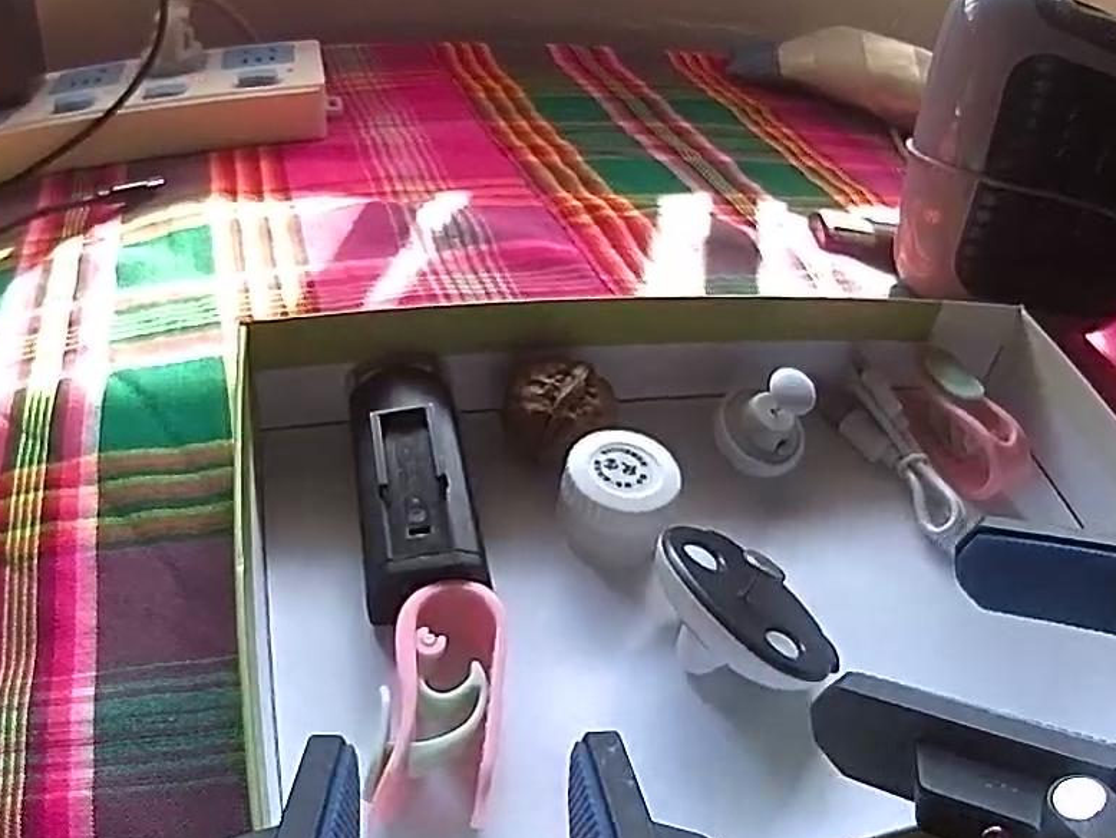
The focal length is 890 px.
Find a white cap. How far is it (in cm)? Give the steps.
Position in the image: (617, 488)
Opposite edges: (589, 560), (640, 433)
Size in pixels = √((640 − 589)² + (560 − 433)²) = 137 px
Real size ≈ 3.2 cm
Distance from the camera = focal length × real size / size in pixels = 890 × 3.2 / 137 = 20.8 cm
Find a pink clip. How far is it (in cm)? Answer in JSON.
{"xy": [967, 436], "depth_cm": 22.1}
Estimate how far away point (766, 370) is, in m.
0.240
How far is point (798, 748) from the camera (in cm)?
17.4
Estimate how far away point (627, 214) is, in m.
0.317
